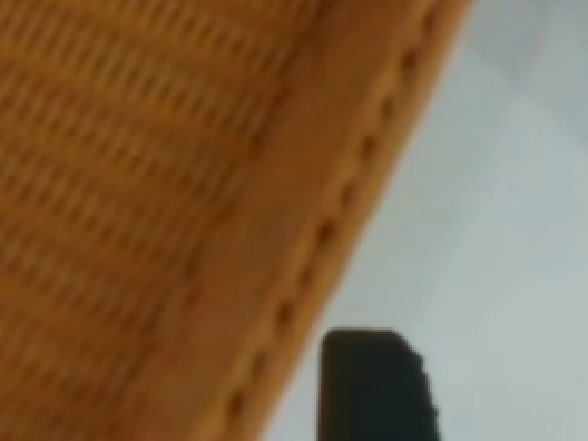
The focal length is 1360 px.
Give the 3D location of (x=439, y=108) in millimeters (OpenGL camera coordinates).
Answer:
(48, 37, -451)

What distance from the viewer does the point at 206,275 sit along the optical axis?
40.8cm

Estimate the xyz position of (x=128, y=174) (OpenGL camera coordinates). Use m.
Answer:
(-0.052, 0.014, -0.423)

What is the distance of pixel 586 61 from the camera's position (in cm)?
46.0

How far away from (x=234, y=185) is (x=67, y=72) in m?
0.066

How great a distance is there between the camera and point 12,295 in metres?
0.408

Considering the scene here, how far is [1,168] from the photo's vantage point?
1.378 ft

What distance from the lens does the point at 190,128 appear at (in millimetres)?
429

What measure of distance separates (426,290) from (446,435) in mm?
44

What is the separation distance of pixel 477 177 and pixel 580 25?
0.213 feet

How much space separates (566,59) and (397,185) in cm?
7.3

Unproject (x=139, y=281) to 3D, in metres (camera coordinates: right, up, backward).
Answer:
(-0.047, -0.019, -0.413)

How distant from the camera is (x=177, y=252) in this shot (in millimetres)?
416

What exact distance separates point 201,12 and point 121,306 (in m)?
0.102

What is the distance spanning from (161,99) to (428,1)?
0.357 ft

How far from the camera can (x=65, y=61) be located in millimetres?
432

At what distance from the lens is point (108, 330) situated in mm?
408

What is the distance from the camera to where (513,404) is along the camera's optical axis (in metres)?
0.428
